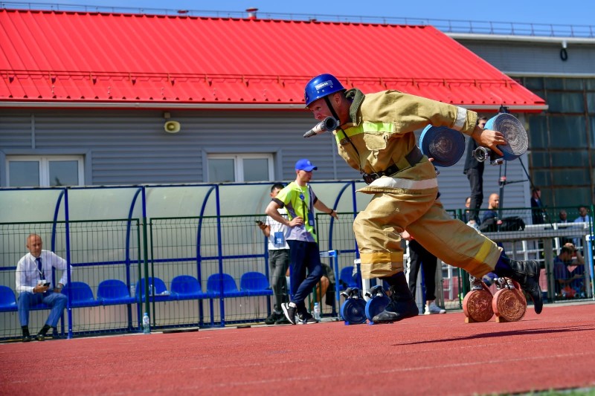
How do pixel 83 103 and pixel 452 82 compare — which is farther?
pixel 452 82

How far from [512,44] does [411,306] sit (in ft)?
80.1

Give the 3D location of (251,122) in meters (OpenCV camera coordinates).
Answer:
(-1.07, -1.73, 21.53)

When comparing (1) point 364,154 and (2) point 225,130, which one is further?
(2) point 225,130

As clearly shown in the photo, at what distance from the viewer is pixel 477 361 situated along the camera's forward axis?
531cm

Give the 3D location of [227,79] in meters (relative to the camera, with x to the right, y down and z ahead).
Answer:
(-1.61, -2.74, 21.66)

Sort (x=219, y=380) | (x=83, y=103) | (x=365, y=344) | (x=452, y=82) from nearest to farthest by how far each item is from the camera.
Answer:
1. (x=219, y=380)
2. (x=365, y=344)
3. (x=83, y=103)
4. (x=452, y=82)

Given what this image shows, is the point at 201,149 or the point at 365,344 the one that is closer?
the point at 365,344

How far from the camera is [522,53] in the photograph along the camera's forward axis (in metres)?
30.8

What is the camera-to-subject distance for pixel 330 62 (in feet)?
78.3

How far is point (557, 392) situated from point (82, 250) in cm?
1163

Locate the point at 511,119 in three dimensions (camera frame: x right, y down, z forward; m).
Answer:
(1.80, -0.66, 7.87)

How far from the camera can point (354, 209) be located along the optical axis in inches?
639

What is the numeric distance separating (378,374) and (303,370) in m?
0.62

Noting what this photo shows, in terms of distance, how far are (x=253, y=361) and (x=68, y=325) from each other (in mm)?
8430

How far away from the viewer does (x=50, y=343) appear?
1161 centimetres

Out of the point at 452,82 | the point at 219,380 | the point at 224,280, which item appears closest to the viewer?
the point at 219,380

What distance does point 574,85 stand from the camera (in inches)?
1270

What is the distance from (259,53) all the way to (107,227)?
931 centimetres

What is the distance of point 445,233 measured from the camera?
296 inches

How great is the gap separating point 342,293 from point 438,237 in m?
3.20

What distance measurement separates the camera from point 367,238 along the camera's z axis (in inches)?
287

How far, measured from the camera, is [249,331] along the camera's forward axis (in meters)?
12.0
